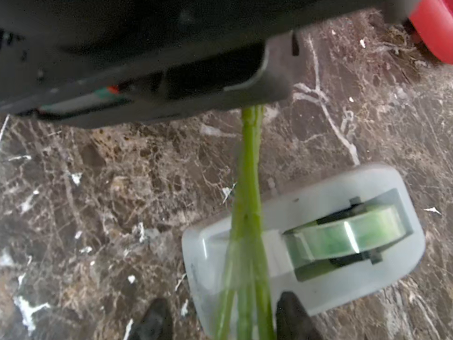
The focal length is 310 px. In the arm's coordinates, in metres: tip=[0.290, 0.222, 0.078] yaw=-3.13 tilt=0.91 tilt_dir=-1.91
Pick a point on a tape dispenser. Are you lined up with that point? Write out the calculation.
Tape dispenser: at (319, 290)
Spot straight below the gripper: (224, 311)
Offset right in the image: about 0.062 m
Offset up in the image: about 0.002 m
Image right, in the arm's axes = (cos(yaw), sin(yaw)) = (cos(-3.13), sin(-3.13)) = (-1.000, -0.012)
Image up, in the arm's axes = (-sin(yaw), cos(yaw)) = (0.012, -1.000)
Move = offset right * image right + offset up * image up = 0.062 * (-1.000, -0.012) + 0.002 * (0.012, -1.000) = (-0.062, -0.003) m
New position = tip + move = (0.290, 0.222) + (-0.062, -0.003) = (0.228, 0.219) m
Distance to move = sqrt((-0.062)^2 + (-0.003)^2) = 0.062 m
Lined up (within 0.02 m)? 0.062 >= 0.02, so no
